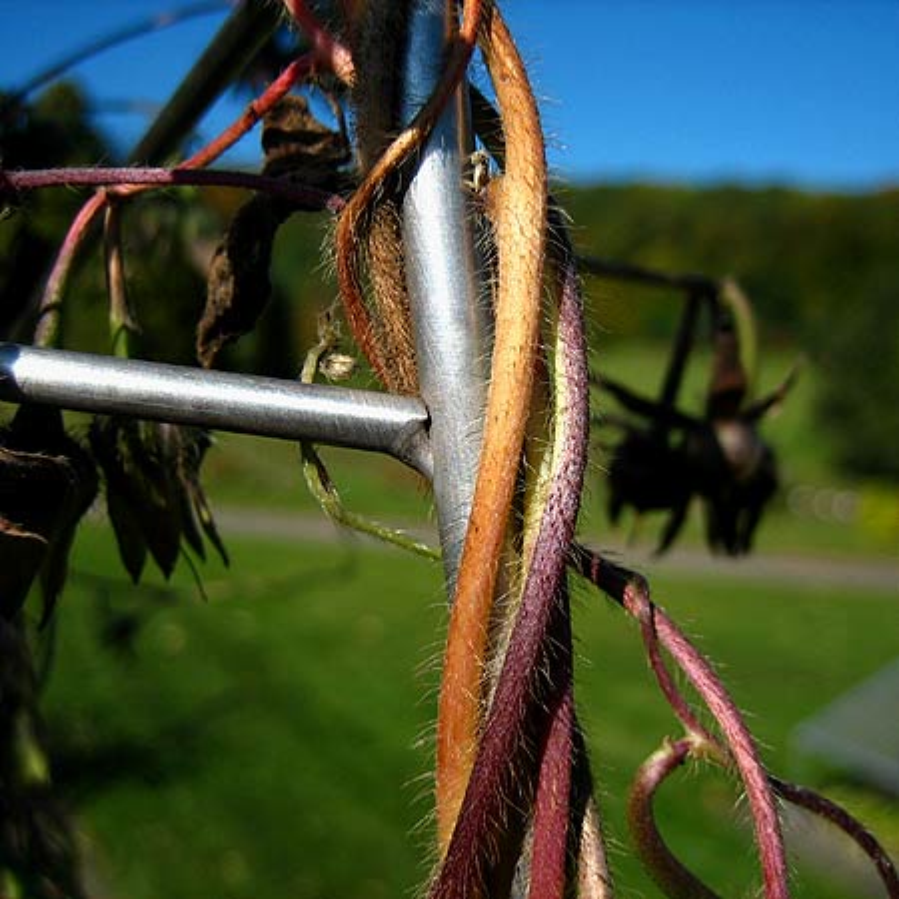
Am I right that pixel (552, 236) is closer to the camera than the reddish stem located at (188, 164), or not?
Options: Yes | No
Yes

Say whether pixel (452, 240) sits closer to the lens than pixel (248, 290) does.
Options: No | Yes
Yes

Find the depth of pixel (316, 396).
Options: 0.28 metres | 0.15 metres
0.15 metres

What is the Euclidean distance between pixel (316, 396) and the reddish stem located at (188, 164)?
Options: 0.13 metres | 0.07 metres | 0.23 metres | 0.04 metres
0.04 metres

